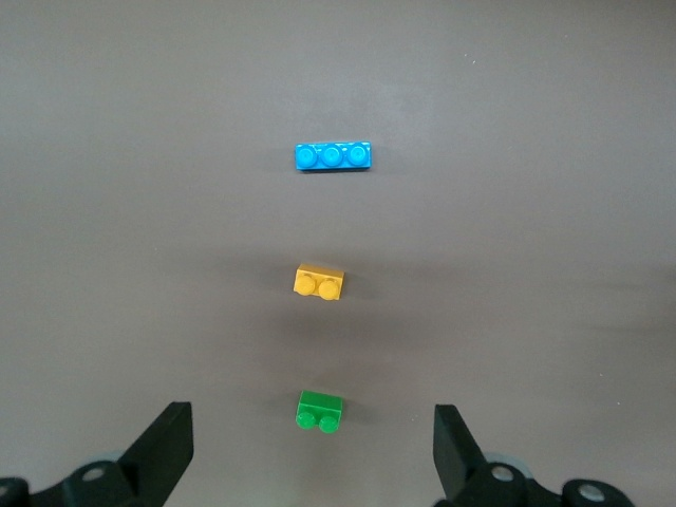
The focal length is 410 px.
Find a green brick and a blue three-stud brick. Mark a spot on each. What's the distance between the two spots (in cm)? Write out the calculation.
Green brick: at (320, 411), depth ≈ 58.0 cm
Blue three-stud brick: at (333, 157), depth ≈ 50.0 cm
Difference across the image ≈ 34.0 cm
Depth difference = 58.0 − 50.0 = 8.0 cm
Distance = √(difference across the image² + depth difference²) = √(34.0² + 8.0²) = 34.9 cm
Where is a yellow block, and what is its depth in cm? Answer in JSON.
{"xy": [318, 282], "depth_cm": 54.6}
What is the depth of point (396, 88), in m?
0.526
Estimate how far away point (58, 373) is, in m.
0.624
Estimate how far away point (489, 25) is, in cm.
50.8
